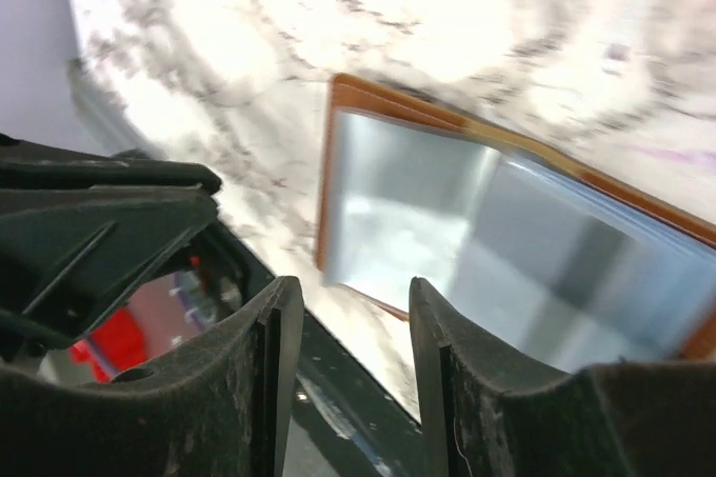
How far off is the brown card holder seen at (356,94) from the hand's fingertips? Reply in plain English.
Straight-line range from the fingertips to the brown card holder seen at (356,94): 9.1 cm.

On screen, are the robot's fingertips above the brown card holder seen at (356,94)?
No.

